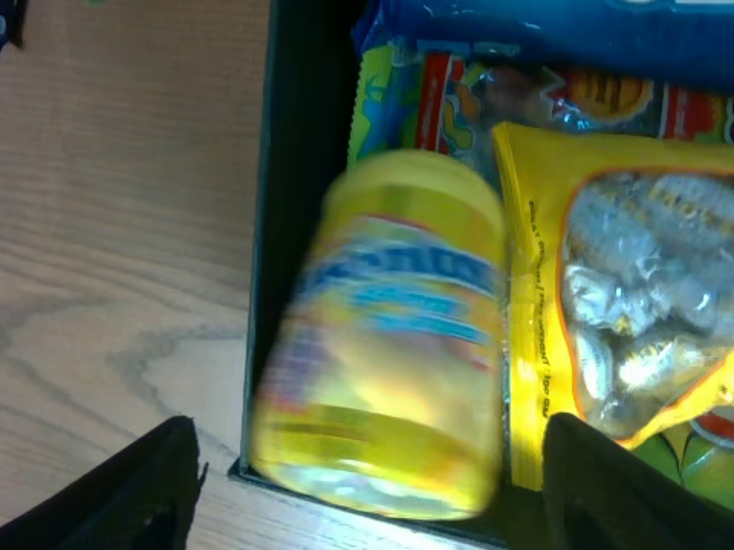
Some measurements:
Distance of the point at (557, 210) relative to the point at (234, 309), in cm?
14.9 centimeters.
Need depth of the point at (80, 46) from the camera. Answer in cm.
22.2 centimeters.
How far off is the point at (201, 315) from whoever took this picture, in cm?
23.3 centimeters.
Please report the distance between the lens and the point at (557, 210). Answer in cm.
13.5 centimeters.
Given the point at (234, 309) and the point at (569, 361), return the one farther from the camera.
The point at (234, 309).
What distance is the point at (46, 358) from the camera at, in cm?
26.2 centimeters.
